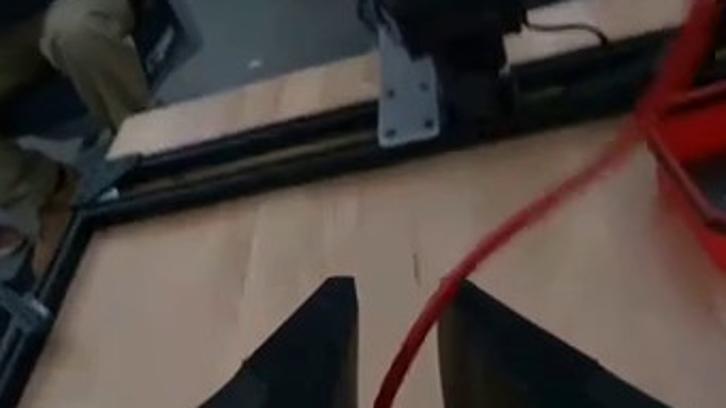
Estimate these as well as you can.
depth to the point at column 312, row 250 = 52.3 cm.
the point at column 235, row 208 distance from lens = 58.9 cm.
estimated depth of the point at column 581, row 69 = 55.1 cm.
